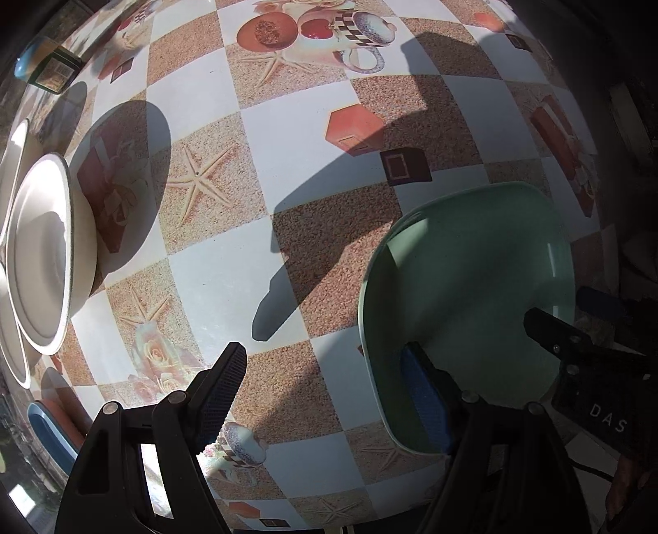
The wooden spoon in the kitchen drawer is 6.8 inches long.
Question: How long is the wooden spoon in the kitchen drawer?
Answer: 6.8 inches

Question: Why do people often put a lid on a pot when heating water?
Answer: A lid keeps heat in, so the water boils sooner.

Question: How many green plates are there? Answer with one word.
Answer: One

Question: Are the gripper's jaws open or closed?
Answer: The gripper's jaws are open.

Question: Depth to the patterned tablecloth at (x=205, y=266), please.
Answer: 11 centimeters

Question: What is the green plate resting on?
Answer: The green plate is resting on a patterned tablecloth.

